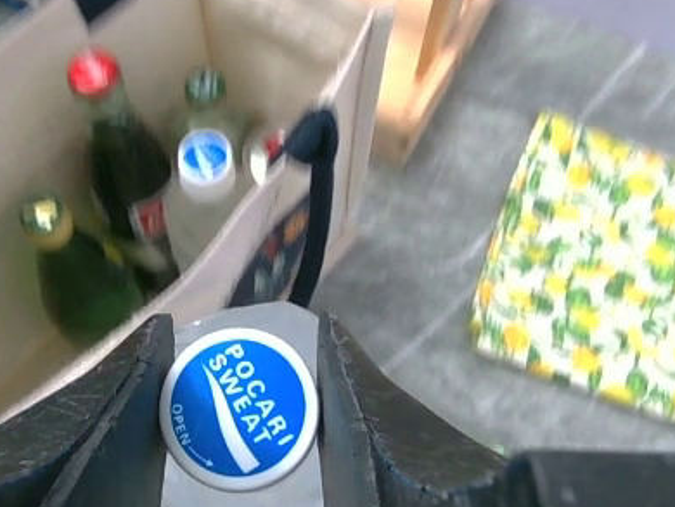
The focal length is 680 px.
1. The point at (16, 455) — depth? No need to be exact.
3 inches or so.
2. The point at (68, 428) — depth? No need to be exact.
3 inches or so.
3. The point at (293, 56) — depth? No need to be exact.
16 inches or so.
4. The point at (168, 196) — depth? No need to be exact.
16 inches or so.
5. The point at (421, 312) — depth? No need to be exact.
22 inches or so.
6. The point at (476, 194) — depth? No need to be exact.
24 inches or so.
